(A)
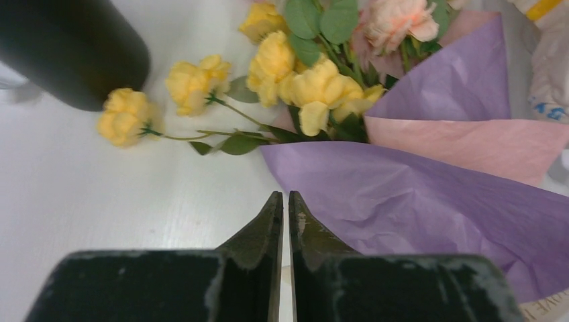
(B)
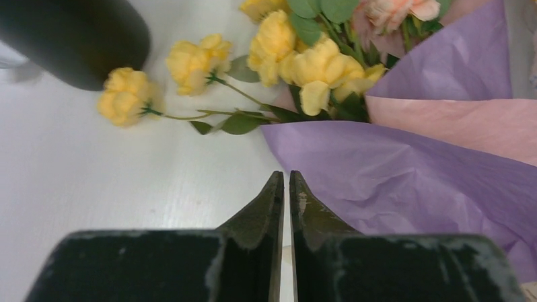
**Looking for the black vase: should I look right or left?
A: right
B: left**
B

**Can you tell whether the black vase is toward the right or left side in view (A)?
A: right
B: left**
B

